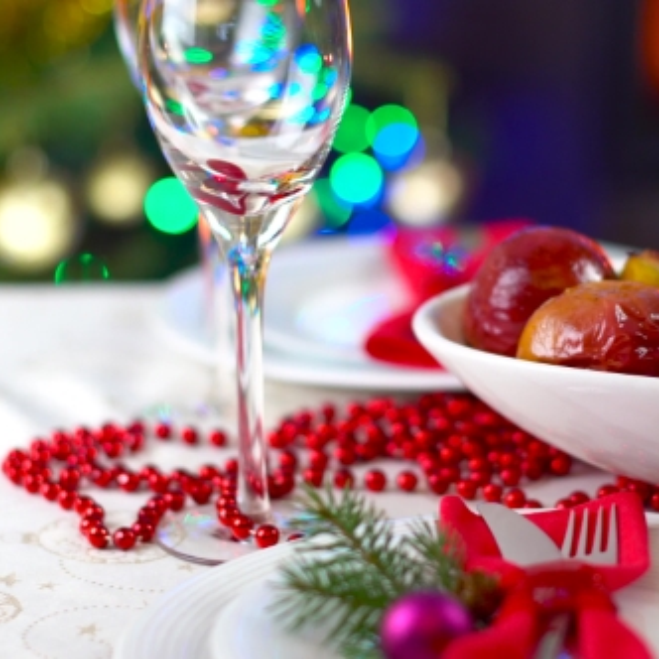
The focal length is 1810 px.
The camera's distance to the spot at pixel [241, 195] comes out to 0.651 metres.
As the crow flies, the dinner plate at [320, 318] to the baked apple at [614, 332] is 0.418 metres.
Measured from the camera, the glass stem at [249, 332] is 0.682 metres away.
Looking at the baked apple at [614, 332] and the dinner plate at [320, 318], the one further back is the dinner plate.
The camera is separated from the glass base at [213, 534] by 0.697 metres.
